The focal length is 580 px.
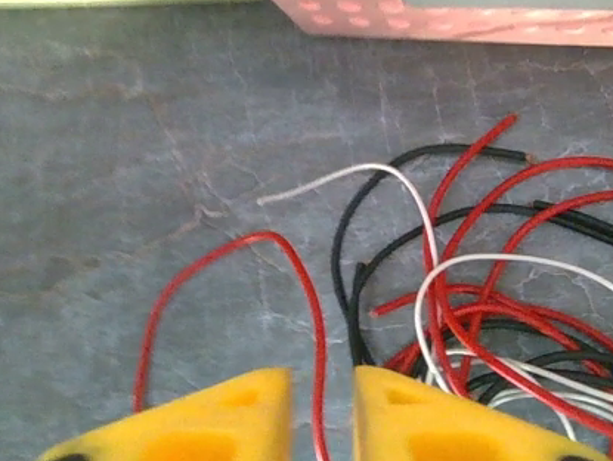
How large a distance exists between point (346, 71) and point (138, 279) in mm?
127

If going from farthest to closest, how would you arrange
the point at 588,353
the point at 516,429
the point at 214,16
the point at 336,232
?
the point at 214,16 → the point at 336,232 → the point at 588,353 → the point at 516,429

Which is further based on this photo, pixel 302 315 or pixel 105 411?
pixel 105 411

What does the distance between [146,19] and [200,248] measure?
110 millimetres

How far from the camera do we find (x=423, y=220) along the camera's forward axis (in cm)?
22.1

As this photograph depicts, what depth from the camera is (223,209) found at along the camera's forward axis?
246 mm

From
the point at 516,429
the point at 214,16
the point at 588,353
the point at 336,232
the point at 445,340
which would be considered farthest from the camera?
the point at 214,16

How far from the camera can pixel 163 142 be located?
0.840 feet

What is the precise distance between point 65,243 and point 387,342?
153 millimetres

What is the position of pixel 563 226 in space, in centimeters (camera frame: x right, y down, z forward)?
(9.1, -0.1, 20.3)

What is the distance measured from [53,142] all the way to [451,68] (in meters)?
0.186

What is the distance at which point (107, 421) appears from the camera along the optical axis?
25.7 cm

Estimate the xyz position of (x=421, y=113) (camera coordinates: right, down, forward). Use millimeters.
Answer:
(45, -46, 222)

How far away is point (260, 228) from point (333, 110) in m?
0.057

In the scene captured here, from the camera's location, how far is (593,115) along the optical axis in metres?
0.204

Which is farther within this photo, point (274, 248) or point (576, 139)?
point (274, 248)

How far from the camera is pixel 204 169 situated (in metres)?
0.249

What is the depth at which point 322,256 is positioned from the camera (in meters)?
0.232

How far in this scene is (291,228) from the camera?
236mm

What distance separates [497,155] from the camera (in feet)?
0.683

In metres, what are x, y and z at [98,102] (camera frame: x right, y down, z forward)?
(-0.097, -0.060, 0.267)

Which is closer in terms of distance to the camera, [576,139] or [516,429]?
[516,429]

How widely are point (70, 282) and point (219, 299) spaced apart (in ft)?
0.244
